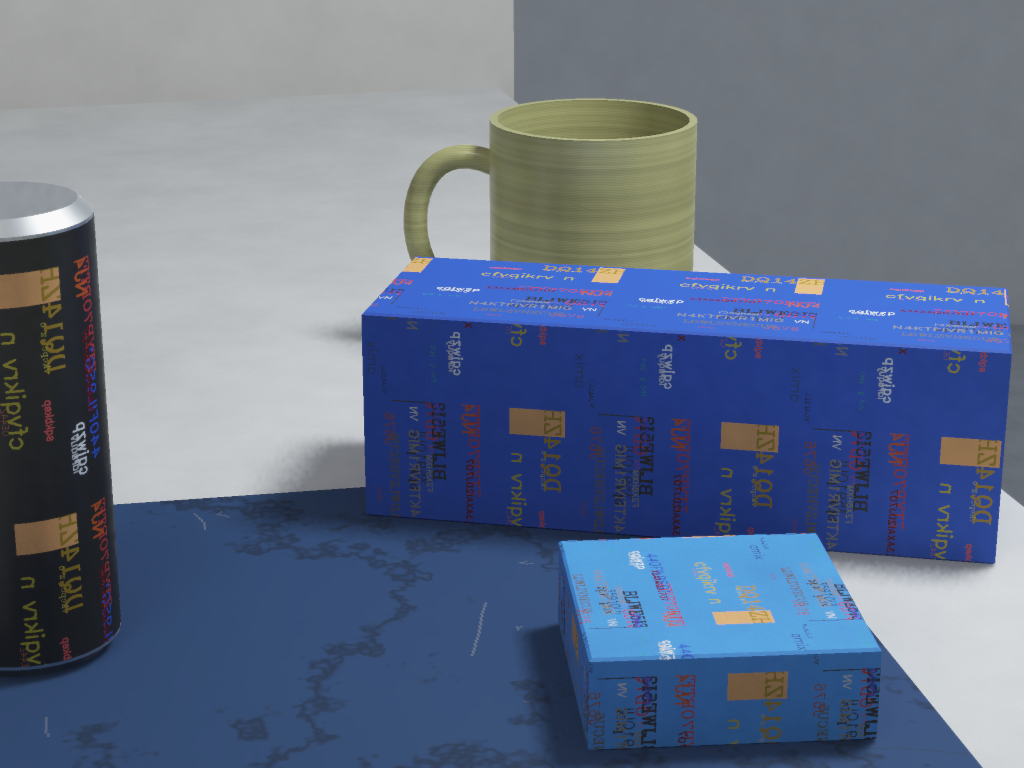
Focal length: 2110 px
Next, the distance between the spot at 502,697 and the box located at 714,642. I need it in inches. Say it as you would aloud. Three inches
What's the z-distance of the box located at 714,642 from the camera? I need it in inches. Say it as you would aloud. Twenty-two inches
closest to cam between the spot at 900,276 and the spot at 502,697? The spot at 502,697
